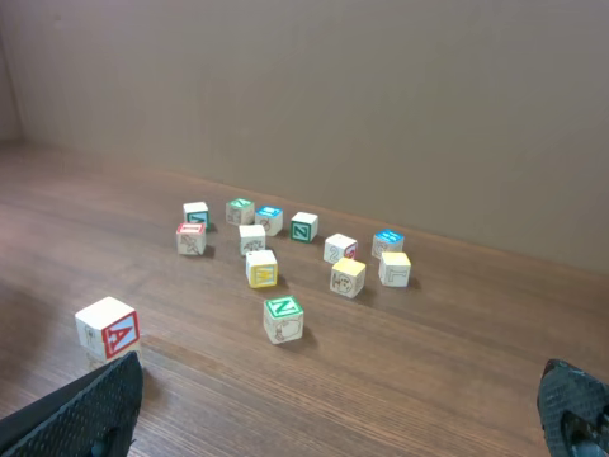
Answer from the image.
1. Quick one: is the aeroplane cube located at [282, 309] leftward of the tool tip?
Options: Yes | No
Yes
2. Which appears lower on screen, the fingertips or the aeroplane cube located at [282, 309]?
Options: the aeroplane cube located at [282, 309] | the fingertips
the fingertips
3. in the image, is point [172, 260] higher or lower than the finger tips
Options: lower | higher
higher
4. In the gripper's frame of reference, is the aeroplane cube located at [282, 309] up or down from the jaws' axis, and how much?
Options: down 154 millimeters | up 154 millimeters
down 154 millimeters
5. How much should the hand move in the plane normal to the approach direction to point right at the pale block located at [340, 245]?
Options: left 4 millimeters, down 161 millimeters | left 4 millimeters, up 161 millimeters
left 4 millimeters, down 161 millimeters
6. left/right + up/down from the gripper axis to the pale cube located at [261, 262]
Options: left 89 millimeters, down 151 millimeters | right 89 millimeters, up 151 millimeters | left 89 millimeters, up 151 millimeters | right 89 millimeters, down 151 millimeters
left 89 millimeters, down 151 millimeters
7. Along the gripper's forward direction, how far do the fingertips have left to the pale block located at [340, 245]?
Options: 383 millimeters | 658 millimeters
383 millimeters
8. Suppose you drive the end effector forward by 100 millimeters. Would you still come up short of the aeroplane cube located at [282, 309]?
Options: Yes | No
Yes
